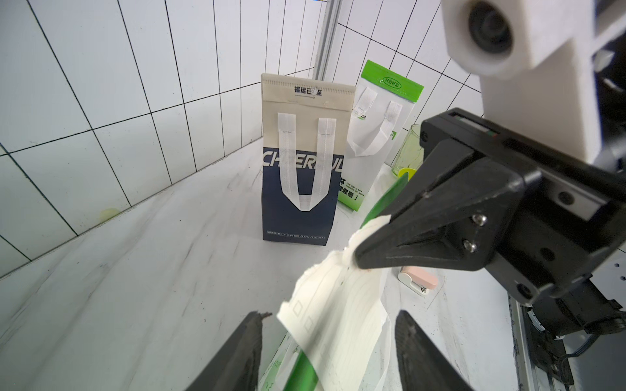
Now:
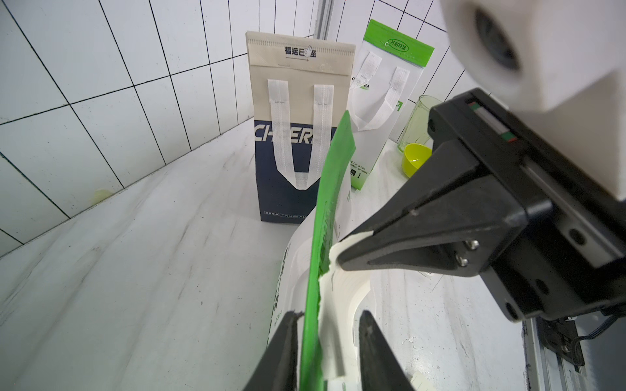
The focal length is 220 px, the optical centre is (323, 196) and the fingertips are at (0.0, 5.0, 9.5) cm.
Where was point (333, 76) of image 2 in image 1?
[336, 111]
